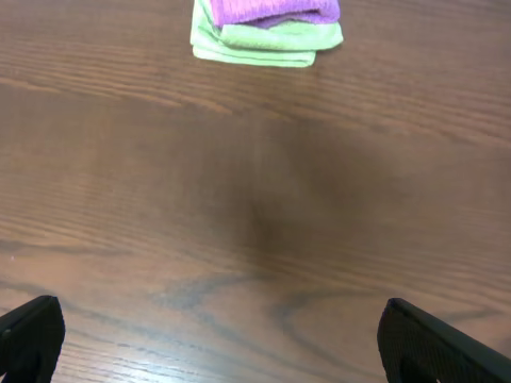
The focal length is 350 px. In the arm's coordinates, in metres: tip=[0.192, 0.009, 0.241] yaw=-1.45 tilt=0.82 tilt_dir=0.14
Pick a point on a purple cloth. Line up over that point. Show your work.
Purple cloth: at (256, 16)
Going straight down, the gripper lands at: (221, 321)
Error right in the picture ≈ 0.035 m
Error up in the picture ≈ 0.309 m
Picture right, in the arm's axes = (cos(yaw), sin(yaw)) = (cos(-1.45), sin(-1.45)) = (0.121, -0.993)
Picture up, in the arm's axes = (-sin(yaw), cos(yaw)) = (0.993, 0.121)
Move = error right × picture right + error up × picture up = 0.035 × (0.121, -0.993) + 0.309 × (0.993, 0.121) = (0.311, 0.003) m
Target = tip + move = (0.192, 0.009) + (0.311, 0.003) = (0.503, 0.012) m
Distance to move = √(0.311² + 0.003²) = 0.311 m
Lined up already (within 0.02 m)? 0.311 ≥ 0.02, so no
